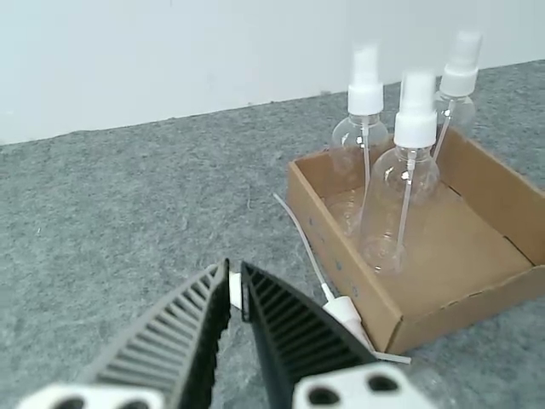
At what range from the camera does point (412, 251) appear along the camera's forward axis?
0.28 metres

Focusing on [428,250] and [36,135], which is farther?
[36,135]

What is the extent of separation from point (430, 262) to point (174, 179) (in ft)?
0.69

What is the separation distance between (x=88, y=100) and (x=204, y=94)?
120 mm

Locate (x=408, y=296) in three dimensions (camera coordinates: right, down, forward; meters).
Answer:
(0.094, 0.062, 0.255)

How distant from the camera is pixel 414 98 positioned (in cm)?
21.3

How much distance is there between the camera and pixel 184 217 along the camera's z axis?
0.30 m

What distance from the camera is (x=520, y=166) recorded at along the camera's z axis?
0.34m

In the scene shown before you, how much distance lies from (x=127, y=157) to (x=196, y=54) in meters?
0.14

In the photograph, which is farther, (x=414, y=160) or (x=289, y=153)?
(x=289, y=153)

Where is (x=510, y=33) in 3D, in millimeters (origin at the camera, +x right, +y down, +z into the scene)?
(293, -200, 461)

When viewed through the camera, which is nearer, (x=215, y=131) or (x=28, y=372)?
(x=28, y=372)

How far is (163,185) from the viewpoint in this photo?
323 mm

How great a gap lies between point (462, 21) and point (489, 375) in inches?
15.30

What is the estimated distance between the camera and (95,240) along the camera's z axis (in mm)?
282

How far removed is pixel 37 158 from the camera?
0.35 metres

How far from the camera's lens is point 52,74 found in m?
0.39

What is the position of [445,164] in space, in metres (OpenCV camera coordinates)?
(0.150, -0.030, 0.322)

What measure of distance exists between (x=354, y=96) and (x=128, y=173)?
20.1cm

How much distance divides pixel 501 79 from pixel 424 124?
29.7 cm

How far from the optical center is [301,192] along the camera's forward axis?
0.27m
